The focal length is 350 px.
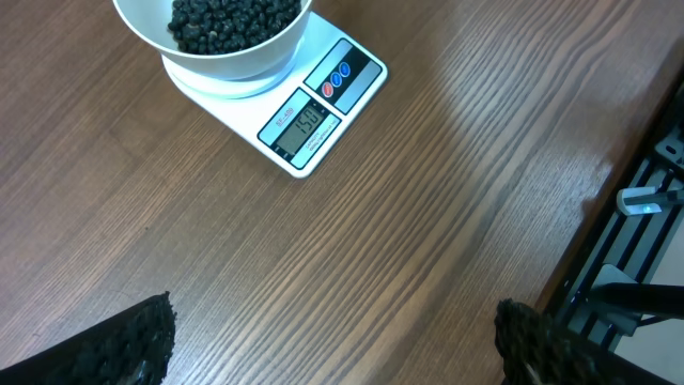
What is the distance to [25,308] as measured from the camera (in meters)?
0.31

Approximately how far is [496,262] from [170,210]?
0.32 meters

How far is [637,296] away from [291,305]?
0.29 metres

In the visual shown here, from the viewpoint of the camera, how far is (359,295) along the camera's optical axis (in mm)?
324

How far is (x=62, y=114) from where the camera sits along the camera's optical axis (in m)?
0.35

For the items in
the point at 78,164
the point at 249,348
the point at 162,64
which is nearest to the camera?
the point at 249,348

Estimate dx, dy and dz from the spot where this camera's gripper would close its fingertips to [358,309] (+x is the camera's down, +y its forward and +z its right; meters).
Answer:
(0.074, 0.226, 0.015)

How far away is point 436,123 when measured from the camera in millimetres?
364

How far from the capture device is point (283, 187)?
342mm

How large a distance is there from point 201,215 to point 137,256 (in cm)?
6.9

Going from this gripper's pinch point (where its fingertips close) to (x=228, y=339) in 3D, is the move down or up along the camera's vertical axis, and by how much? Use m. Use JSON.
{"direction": "down", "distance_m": 0.097}

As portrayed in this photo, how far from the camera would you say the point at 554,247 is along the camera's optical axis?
340 mm

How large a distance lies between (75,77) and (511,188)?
1.532ft

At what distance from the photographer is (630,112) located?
376 mm

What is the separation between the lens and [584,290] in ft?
1.05

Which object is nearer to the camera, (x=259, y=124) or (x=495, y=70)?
(x=259, y=124)

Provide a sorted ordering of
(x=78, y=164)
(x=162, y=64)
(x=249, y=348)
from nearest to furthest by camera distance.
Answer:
1. (x=249, y=348)
2. (x=78, y=164)
3. (x=162, y=64)

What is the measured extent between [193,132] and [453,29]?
30.5 cm

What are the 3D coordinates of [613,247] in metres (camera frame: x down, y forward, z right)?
(0.052, 0.330, 0.260)

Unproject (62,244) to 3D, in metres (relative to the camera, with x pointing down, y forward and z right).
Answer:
(0.048, 0.323, -0.264)

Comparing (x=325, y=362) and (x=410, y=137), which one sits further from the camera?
(x=410, y=137)

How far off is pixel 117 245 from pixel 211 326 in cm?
11.9

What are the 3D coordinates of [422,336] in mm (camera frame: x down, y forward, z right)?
(131, 318, 73)

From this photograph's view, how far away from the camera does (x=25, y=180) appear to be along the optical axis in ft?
1.10

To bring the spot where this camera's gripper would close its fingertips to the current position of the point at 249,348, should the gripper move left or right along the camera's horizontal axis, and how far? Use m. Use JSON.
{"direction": "left", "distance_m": 0.083}

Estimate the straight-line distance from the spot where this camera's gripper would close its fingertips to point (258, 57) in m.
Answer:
0.24

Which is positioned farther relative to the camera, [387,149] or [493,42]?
[493,42]
